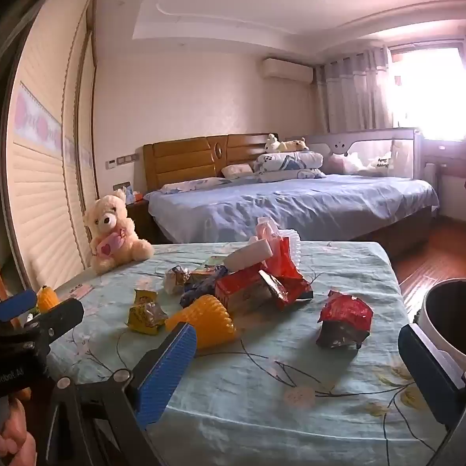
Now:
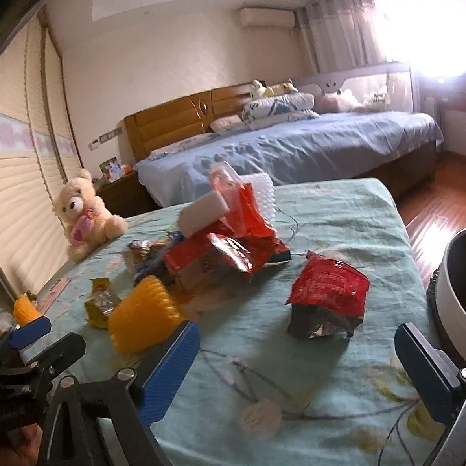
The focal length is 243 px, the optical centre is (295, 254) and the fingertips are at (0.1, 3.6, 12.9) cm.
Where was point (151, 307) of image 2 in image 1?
[212, 317]
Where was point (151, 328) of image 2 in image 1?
[209, 333]
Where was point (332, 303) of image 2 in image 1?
[351, 321]
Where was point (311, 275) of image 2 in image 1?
[336, 304]
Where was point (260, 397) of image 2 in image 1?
[297, 383]
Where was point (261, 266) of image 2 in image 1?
[294, 299]
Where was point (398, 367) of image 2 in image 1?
[392, 366]
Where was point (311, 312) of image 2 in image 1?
[333, 330]
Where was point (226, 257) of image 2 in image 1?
[271, 289]
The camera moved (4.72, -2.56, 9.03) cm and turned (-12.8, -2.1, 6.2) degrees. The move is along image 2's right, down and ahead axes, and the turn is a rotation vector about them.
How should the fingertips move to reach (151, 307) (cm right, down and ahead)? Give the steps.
Same point in image 1: (212, 317)
Lens distortion: too large to triangulate
Depth by eye ≈ 18.2 cm
Right of the camera ≈ -12.7 cm
Down from the camera ≈ 4.7 cm
From the fingertips = (right, down, depth) − fingertips = (-12.7, 4.7, 18.2) − (0.1, 3.6, 12.9) = (-12.8, 1.1, 5.3) cm
Is that point where the fingertips would close? no
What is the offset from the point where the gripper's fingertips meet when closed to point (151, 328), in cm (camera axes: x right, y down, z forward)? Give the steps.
Same point in image 1: (209, 333)
Lens distortion: too large to triangulate
Depth by eye ≈ 17.9 cm
Right of the camera ≈ -12.8 cm
Down from the camera ≈ 6.6 cm
From the fingertips = (right, down, depth) − fingertips = (-12.8, 6.6, 17.9) − (0.1, 3.6, 12.9) = (-12.9, 3.0, 5.0) cm
Is that point where the fingertips would close? no
